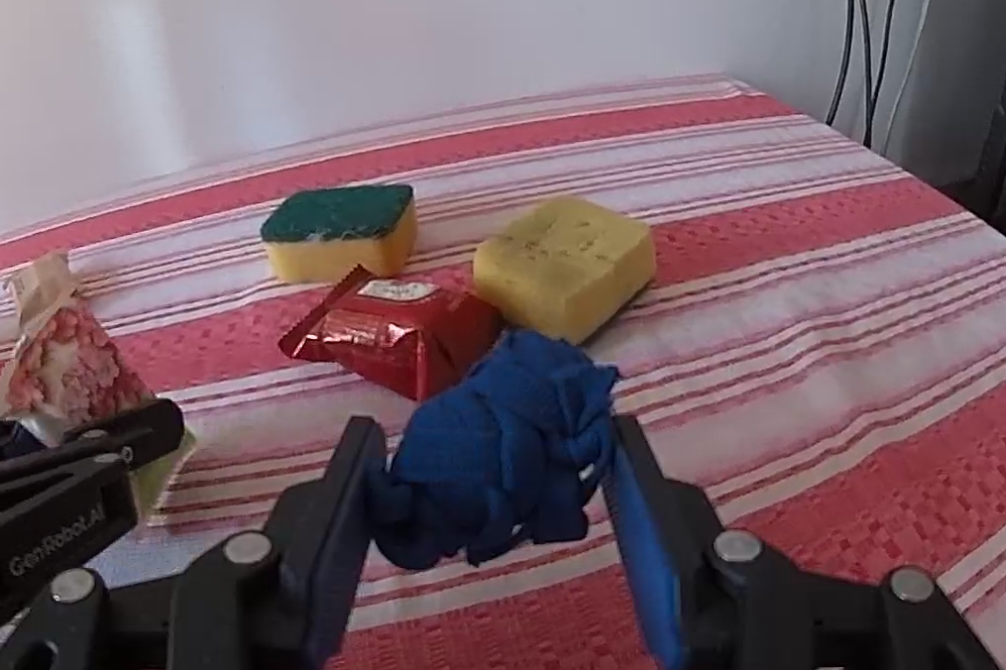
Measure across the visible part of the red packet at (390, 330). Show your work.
Actual span ≈ 4.0 cm
Opposite edges: (373, 381), (409, 280)
Span in pixels = √((409 - 373)² + (381 - 280)²) = 107 px
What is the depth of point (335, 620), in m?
0.072
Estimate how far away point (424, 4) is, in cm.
42.8
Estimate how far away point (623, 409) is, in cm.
20.7
